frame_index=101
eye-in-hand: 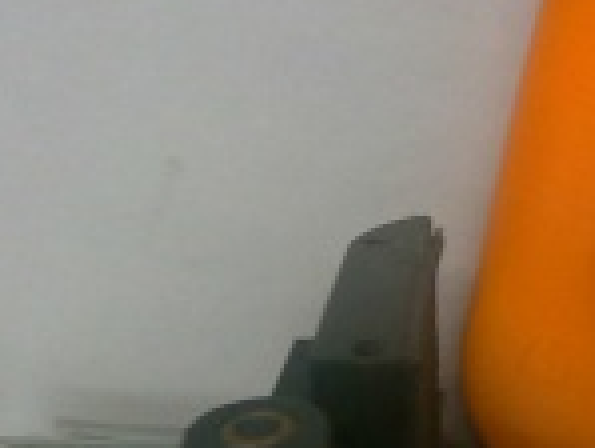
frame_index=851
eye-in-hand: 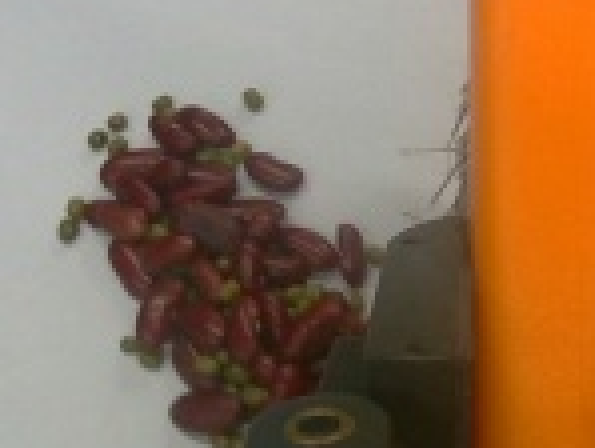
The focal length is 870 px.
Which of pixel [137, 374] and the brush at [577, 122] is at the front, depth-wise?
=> brush at [577, 122]
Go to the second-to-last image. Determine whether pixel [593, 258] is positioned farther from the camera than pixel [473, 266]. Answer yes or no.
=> No
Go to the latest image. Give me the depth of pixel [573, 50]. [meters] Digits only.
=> 0.082
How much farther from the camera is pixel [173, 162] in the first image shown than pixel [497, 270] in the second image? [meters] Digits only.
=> 0.043
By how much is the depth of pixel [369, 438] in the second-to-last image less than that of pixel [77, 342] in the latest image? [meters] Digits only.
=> 0.135
